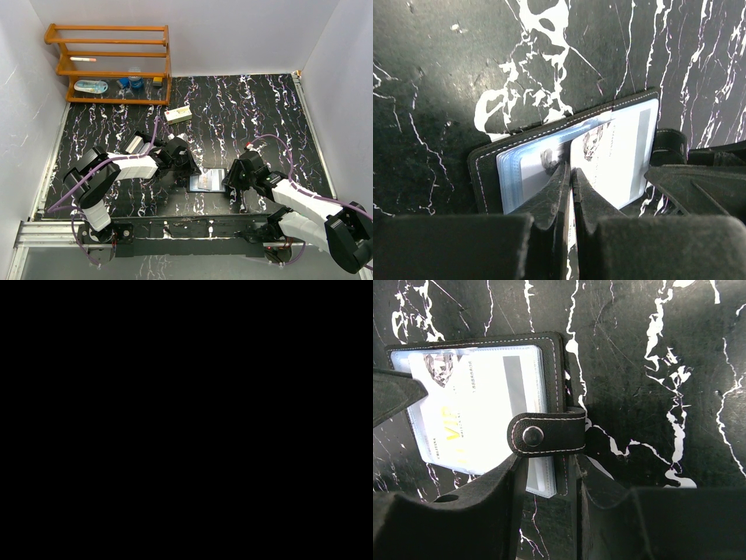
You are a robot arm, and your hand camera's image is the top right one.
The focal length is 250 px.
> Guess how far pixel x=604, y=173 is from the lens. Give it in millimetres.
The camera is 180 mm from pixel x=604, y=173.
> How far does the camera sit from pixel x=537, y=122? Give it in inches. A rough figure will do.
Around 5 in.
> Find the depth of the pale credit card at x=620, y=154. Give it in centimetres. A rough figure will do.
It's 18 cm away.
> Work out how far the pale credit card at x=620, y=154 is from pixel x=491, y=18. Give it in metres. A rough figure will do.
The distance is about 0.12 m.
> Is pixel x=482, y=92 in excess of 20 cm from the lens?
no
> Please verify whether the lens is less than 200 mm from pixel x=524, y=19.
yes
